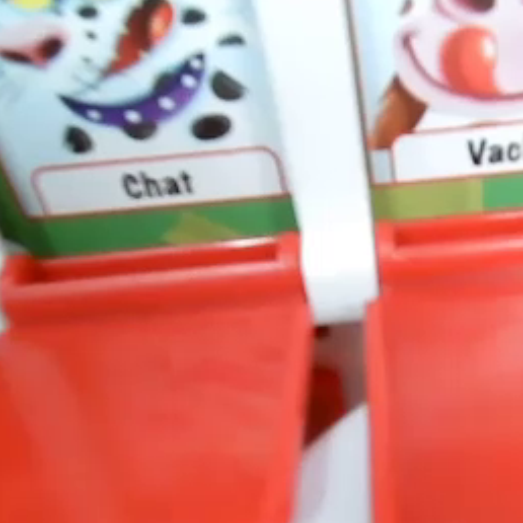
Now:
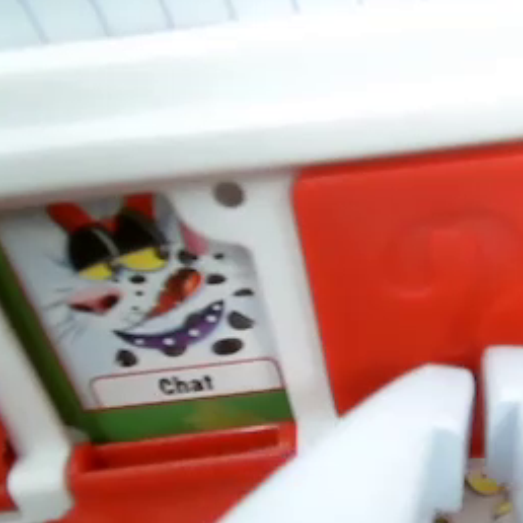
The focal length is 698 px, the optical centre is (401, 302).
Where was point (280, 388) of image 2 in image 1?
[282, 194]
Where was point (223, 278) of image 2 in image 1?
[204, 15]
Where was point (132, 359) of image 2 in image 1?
[86, 143]
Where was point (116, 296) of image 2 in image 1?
[60, 40]
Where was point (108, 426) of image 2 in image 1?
[58, 240]
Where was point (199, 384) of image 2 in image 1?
[175, 184]
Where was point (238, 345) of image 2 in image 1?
[225, 126]
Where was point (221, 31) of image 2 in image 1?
out of view
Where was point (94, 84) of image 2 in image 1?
out of view
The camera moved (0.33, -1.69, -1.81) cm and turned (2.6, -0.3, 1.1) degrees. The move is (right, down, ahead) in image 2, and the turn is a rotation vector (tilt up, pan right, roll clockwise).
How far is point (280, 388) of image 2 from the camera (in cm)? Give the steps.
In image 1: (282, 194)
Lens distortion: small
Corrected for the turn = (282, 194) rotated by (-2.6, 0.3, -1.1) degrees = (285, 229)
Disparity in y = 229 - 388 = -159 px
Pixels from centre = 229 - 302 = -73 px
Depth = (focal length · move down - pixels from centre · move ahead) / disparity = (698 · (-1.69) - (-73) · (-1.81)) / (-159) = (-1179.62 - 132.13) / (-159) = -1311.75 / (-159) = 8.2 cm
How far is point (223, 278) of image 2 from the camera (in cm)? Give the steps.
In image 1: (204, 15)
Lens distortion: small
Corrected for the turn = (204, 15) rotated by (-2.6, 0.3, -1.1) degrees = (206, 55)
Disparity in y = 55 - 278 = -223 px
Pixels from centre = 55 - 302 = -247 px
Depth = (focal length · move down - pixels from centre · move ahead) / disparity = (698 · (-1.69) - (-247) · (-1.81)) / (-223) = (-1179.62 - 447.07) / (-223) = -1626.69 / (-223) = 7.3 cm
